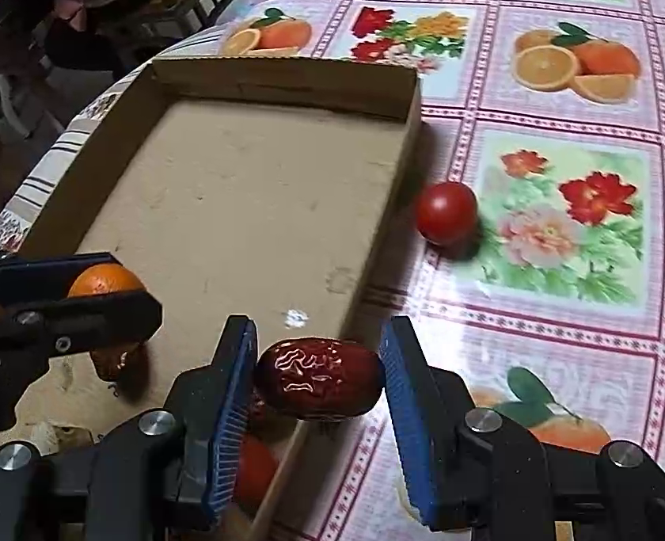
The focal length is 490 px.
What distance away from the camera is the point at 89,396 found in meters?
0.245

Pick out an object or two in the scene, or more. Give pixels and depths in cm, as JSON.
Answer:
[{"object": "red date", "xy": [319, 376], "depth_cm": 11.6}]

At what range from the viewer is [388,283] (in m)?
0.242

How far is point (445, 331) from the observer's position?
8.74 inches

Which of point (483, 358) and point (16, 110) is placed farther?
point (16, 110)

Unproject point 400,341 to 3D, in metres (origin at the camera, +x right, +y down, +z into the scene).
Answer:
(0.016, 0.017, 0.112)

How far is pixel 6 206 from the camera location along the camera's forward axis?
2.221 ft

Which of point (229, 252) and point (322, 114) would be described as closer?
point (229, 252)

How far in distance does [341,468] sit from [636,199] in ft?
0.647

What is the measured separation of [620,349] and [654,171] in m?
0.104

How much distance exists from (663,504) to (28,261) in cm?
20.2

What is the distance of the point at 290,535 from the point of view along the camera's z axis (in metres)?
0.197

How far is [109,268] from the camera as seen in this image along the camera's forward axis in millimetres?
167

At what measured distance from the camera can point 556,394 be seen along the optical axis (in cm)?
19.2

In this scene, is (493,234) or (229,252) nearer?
(493,234)

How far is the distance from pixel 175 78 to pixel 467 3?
0.232 metres

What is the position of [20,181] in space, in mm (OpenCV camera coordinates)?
(-562, -143, 738)

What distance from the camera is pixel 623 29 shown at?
0.270m
